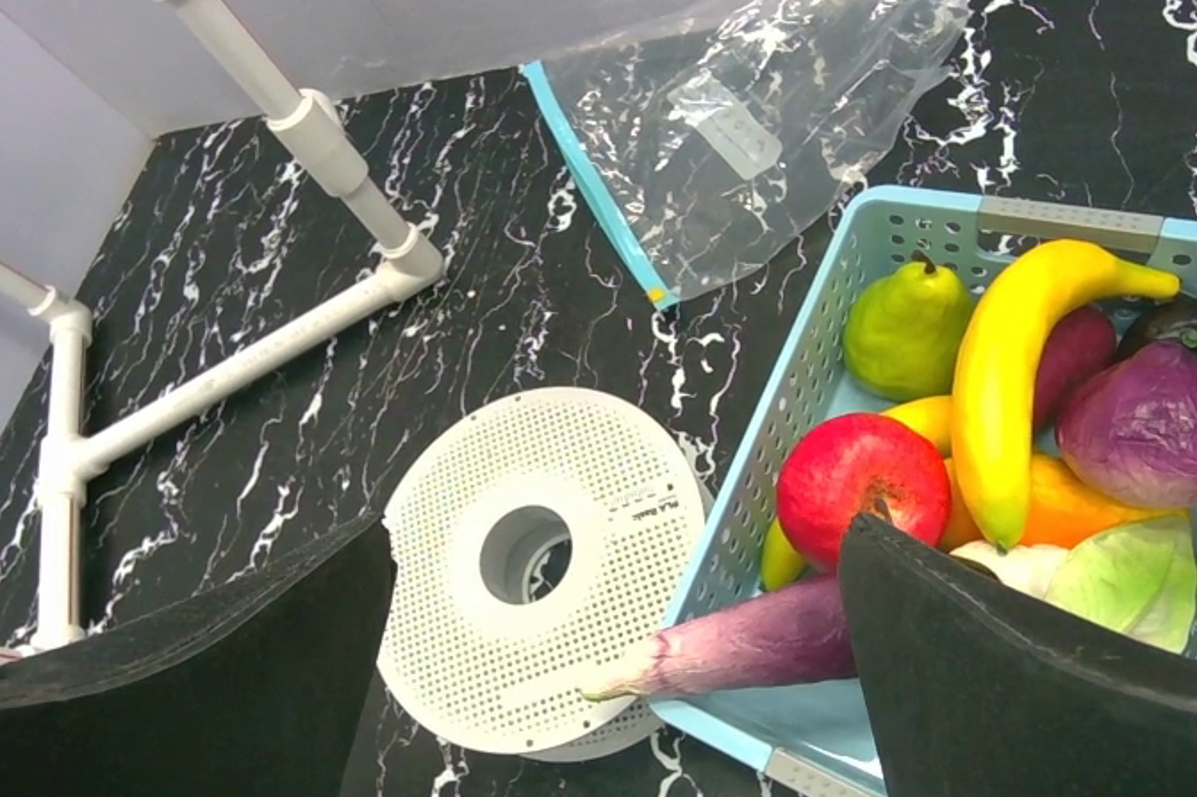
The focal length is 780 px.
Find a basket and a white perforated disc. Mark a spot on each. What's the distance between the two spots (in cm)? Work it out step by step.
Basket: pixel (914, 220), depth: about 41.0 cm
White perforated disc: pixel (557, 466), depth: about 42.7 cm
Offset in the image plane: about 23.2 cm
Depth offset = 42.7 - 41.0 = 1.7 cm
Straight-line distance = sqrt(offset in the image plane^2 + depth offset^2) = sqrt(23.2^2 + 1.7^2) = 23.3 cm
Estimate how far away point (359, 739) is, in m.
0.471
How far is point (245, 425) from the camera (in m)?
0.628
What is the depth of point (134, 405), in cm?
68.9
